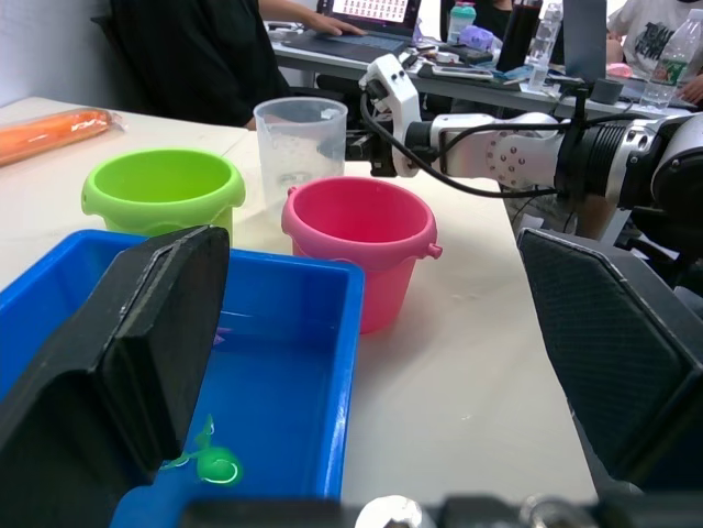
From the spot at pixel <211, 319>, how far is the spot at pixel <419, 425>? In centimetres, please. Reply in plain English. Approximately 23.1 cm.
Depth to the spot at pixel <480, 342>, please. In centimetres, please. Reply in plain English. 35.1 cm, roughly.
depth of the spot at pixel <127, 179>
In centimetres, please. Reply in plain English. About 36.3 cm from the camera.
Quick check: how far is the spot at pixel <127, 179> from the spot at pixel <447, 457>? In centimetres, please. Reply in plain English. I'd say 32.9 cm.
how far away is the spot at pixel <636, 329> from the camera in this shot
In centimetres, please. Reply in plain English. I'd say 6.1 cm.
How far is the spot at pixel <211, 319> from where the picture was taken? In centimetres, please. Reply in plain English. I'd say 8.4 cm.
